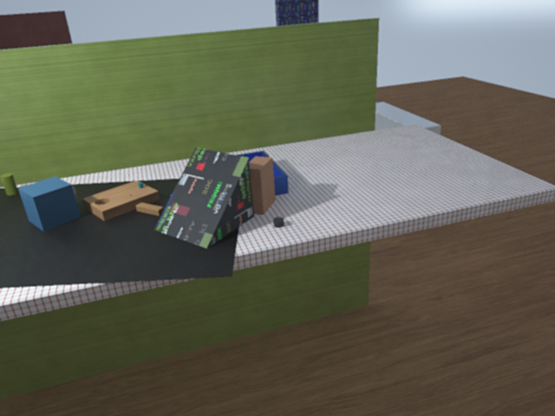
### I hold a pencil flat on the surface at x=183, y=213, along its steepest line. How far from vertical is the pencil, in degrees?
48 deg

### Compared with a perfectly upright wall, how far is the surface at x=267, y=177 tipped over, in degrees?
0 deg

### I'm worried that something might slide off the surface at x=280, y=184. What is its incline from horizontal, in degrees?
90 deg

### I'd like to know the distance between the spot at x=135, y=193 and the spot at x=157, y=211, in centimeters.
9.2 cm

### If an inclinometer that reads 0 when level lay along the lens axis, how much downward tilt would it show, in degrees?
26 deg

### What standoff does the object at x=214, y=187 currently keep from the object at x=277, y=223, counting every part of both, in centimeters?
5.2 cm

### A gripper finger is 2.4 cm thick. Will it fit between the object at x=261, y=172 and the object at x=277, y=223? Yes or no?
yes

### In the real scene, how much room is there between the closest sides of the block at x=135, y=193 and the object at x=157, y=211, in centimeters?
0.7 cm

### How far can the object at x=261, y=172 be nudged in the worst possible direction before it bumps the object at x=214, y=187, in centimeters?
0.5 cm

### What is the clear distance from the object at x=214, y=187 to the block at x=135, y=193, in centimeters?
9.4 cm

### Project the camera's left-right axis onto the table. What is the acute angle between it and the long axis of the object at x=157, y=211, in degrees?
28 deg

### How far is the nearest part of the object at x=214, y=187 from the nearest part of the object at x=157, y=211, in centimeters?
3.5 cm

